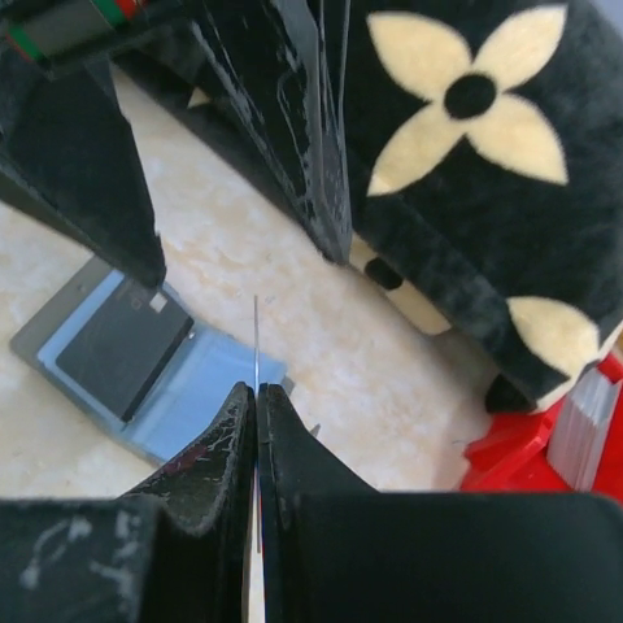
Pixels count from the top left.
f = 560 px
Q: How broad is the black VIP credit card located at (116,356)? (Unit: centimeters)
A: Roughly 5.2 centimetres.
